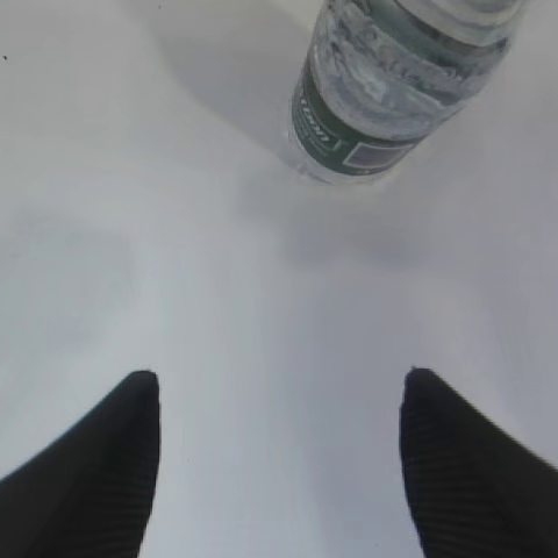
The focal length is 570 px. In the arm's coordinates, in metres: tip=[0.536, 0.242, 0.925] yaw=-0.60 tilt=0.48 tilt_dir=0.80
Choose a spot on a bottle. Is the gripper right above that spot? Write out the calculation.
Bottle: pixel (392, 66)
Going straight down, the gripper lands at: (247, 360)
Gap right in the picture ≈ 0.034 m
Gap up in the picture ≈ 0.091 m
Picture right, in the arm's axes = (cos(yaw), sin(yaw)) = (cos(-0.60), sin(-0.60)) = (0.825, -0.565)
Picture up, in the arm's axes = (-sin(yaw), cos(yaw)) = (0.565, 0.825)
Move = gap right × picture right + gap up × picture up = 0.034 × (0.825, -0.565) + 0.091 × (0.565, 0.825) = (0.079, 0.056) m
Goal = tip + move = (0.536, 0.242) + (0.079, 0.056) = (0.615, 0.298) m
Length of the move = √(0.079² + 0.056²) = 0.097 m
Lined up (within 0.02 m)? 0.097 ≥ 0.02, so no
